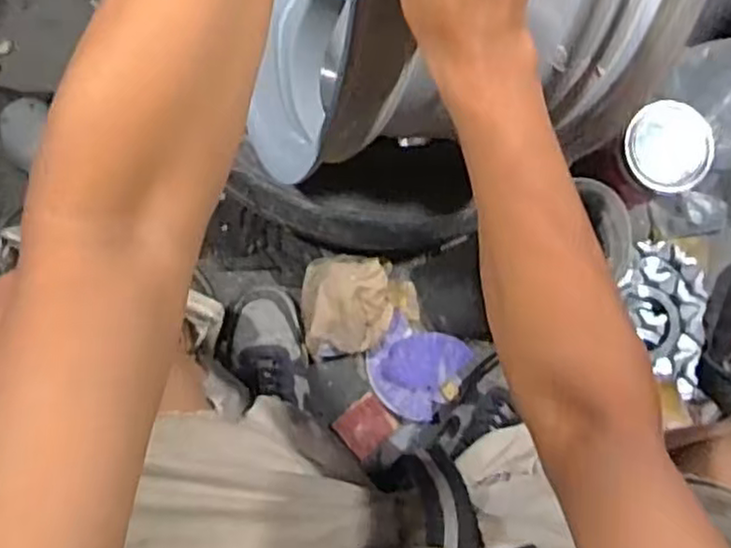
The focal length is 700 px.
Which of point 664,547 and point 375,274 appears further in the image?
point 375,274

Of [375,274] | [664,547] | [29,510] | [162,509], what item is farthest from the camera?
[375,274]

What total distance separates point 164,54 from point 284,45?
1.061ft

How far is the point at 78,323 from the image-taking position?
0.262 m

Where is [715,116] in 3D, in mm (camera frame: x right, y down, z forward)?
(422, -190, 841)

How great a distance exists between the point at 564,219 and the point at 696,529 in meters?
0.164

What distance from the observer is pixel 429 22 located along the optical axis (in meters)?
0.346

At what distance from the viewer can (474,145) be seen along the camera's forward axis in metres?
0.370

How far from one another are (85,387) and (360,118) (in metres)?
0.279

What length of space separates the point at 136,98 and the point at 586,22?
32.0 cm

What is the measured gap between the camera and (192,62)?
0.952 feet

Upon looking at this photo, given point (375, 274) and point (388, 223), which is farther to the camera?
point (375, 274)

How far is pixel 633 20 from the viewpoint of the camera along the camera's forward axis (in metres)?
0.464

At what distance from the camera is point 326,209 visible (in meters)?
0.711

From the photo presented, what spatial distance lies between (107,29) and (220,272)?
1.952ft

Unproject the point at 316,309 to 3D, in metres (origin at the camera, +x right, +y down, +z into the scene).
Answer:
(-0.057, 0.041, 0.810)

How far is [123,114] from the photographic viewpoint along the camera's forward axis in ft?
0.907

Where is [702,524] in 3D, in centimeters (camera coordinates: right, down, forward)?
(16.0, 11.9, 33.2)

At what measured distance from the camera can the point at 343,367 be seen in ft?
2.840

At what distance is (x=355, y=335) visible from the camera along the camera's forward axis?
32.12 inches

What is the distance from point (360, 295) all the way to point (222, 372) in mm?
229

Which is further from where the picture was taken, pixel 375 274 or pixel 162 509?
pixel 375 274

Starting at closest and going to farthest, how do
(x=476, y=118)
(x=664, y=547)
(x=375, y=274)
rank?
(x=664, y=547), (x=476, y=118), (x=375, y=274)
